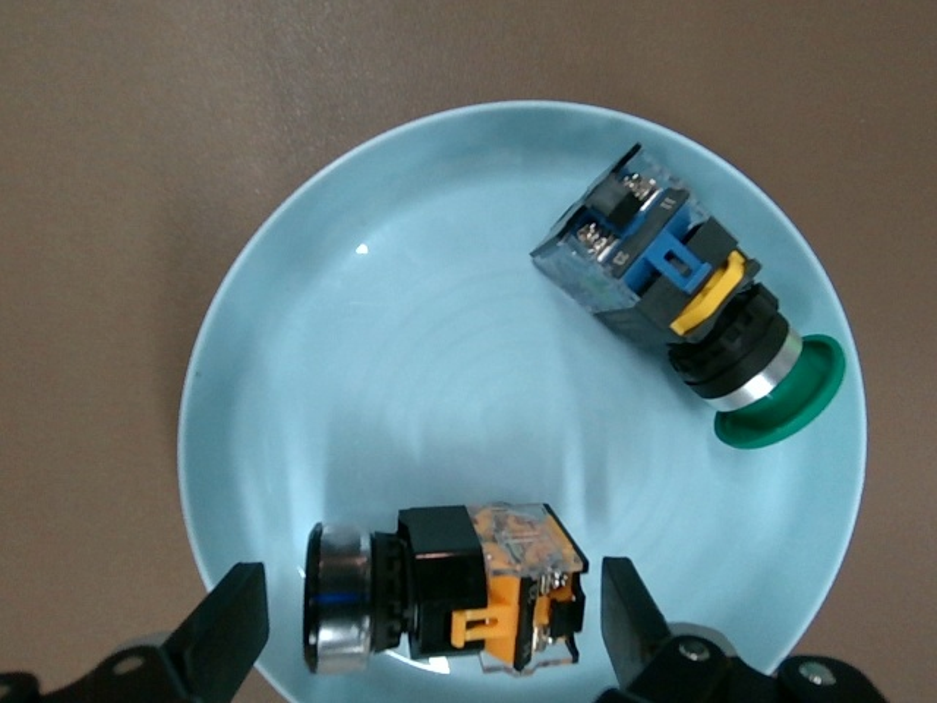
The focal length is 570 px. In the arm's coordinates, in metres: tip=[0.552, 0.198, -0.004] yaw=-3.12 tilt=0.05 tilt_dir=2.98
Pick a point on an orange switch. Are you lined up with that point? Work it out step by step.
Orange switch: at (447, 588)
Spot straight below the gripper: (437, 572)
Offset right in the picture ≈ 0.002 m
Offset up in the picture ≈ 0.012 m, ignoring height (the point only appears below the landing spot because of the viewpoint)
Picture right, in the arm's axes = (cos(yaw), sin(yaw)) = (cos(-3.12), sin(-3.12)) = (-1.000, -0.022)
Picture up, in the arm's axes = (-sin(yaw), cos(yaw)) = (0.022, -1.000)
Move = offset right * picture right + offset up * picture up = 0.002 * (-1.000, -0.022) + 0.012 * (0.022, -1.000) = (-0.002, -0.012) m
New position = tip + move = (0.552, 0.198) + (-0.002, -0.012) = (0.550, 0.186) m
Distance to move = sqrt((-0.002)^2 + (-0.012)^2) = 0.012 m
Lined up (within 0.02 m)? 0.012 < 0.02, so yes
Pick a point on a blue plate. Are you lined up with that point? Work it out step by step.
Blue plate: at (441, 381)
Spot straight below the gripper: (437, 572)
Offset right in the picture ≈ 0.002 m
Offset up in the picture ≈ 0.055 m
Picture right, in the arm's axes = (cos(yaw), sin(yaw)) = (cos(-3.12), sin(-3.12)) = (-1.000, -0.022)
Picture up, in the arm's axes = (-sin(yaw), cos(yaw)) = (0.022, -1.000)
Move = offset right * picture right + offset up * picture up = 0.002 * (-1.000, -0.022) + 0.055 * (0.022, -1.000) = (-0.001, -0.055) m
New position = tip + move = (0.552, 0.198) + (-0.001, -0.055) = (0.551, 0.143) m
Distance to move = sqrt((-0.001)^2 + (-0.055)^2) = 0.055 m
Lined up (within 0.02 m)? 0.055 >= 0.02, so no
